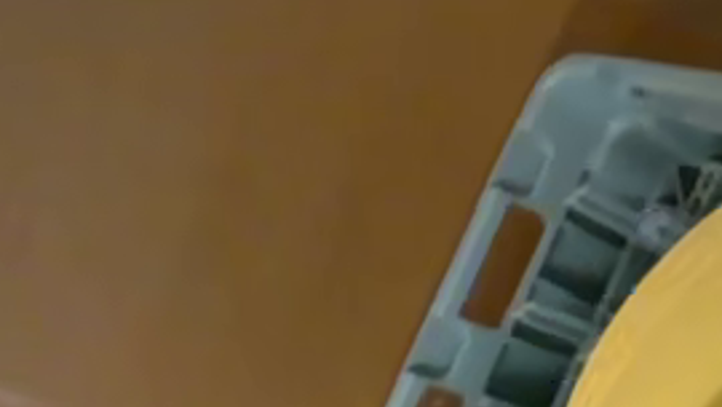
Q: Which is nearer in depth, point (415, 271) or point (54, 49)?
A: point (54, 49)
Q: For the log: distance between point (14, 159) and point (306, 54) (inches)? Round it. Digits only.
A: 7
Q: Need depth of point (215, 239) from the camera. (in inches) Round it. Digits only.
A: 22
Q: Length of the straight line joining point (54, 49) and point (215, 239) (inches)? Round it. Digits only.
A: 5
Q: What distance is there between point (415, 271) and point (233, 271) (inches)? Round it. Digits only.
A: 5
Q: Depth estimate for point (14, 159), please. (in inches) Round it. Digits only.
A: 21
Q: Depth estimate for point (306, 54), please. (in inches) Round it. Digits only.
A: 22
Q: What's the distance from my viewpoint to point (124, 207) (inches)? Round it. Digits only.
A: 21
